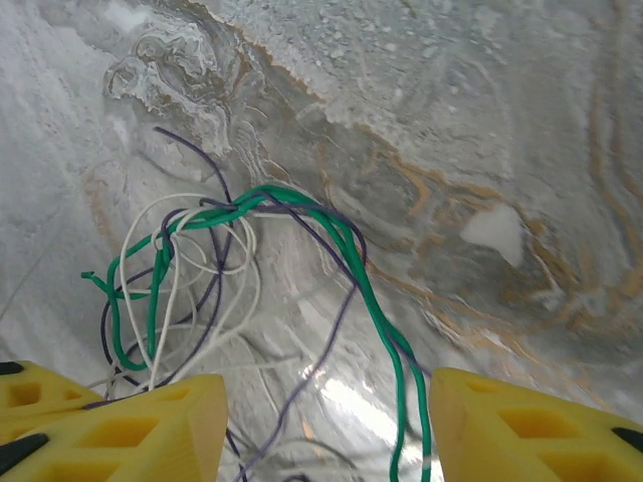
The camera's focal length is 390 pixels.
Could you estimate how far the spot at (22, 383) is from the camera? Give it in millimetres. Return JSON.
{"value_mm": 148}
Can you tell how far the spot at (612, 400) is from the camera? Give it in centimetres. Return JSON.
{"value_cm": 12}
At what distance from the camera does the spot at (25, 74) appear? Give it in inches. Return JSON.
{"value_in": 10}
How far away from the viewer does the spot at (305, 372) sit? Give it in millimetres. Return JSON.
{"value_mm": 166}
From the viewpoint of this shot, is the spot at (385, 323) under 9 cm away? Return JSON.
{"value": false}
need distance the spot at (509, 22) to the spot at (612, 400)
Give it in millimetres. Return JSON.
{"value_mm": 129}
